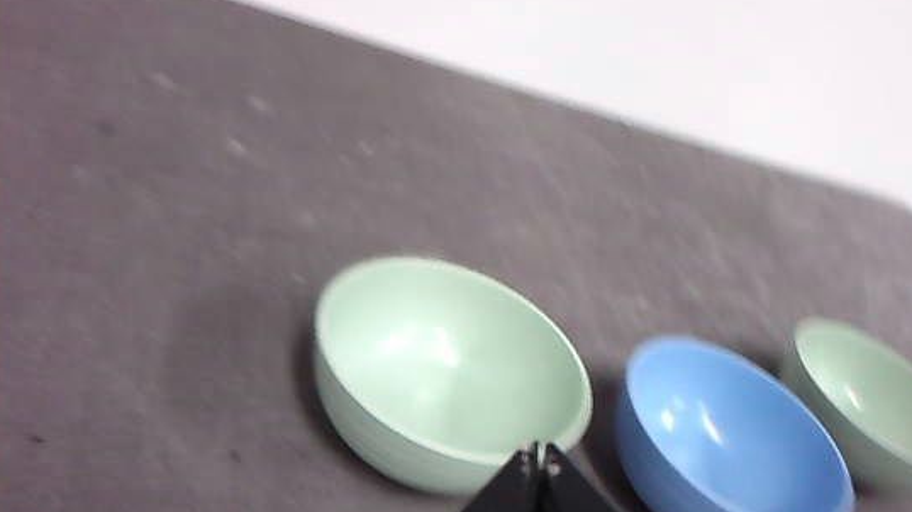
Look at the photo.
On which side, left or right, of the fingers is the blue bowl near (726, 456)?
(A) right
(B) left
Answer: A
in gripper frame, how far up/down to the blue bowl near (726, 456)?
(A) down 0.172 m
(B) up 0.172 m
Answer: A
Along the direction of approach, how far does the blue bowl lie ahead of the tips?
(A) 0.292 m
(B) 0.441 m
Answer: A
